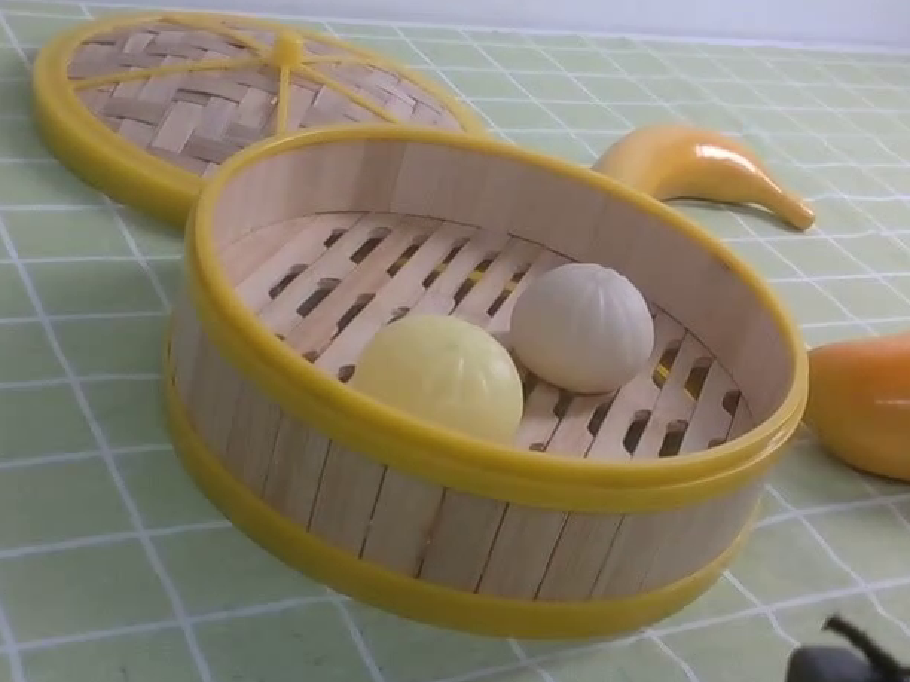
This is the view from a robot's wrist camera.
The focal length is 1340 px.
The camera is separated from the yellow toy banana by 0.646 metres.
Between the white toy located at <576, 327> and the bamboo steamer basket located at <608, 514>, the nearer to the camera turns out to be the bamboo steamer basket.
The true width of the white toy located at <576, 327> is 0.052 metres.
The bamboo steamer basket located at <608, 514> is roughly 0.193 metres across.
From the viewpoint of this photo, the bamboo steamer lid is 0.601 metres away.
